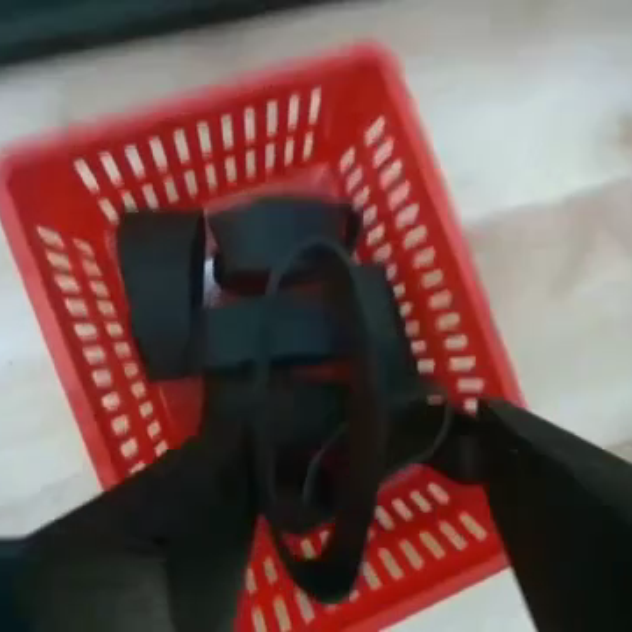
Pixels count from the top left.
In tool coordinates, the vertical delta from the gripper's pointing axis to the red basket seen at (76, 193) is 0.03 meters up.
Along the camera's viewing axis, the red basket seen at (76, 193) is 0.16 meters out.
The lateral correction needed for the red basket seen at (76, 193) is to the left.
